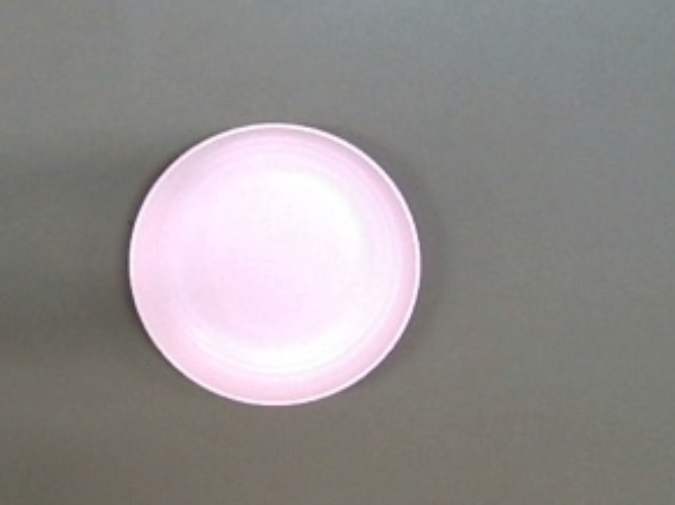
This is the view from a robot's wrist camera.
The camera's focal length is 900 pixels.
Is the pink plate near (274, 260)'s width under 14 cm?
No.
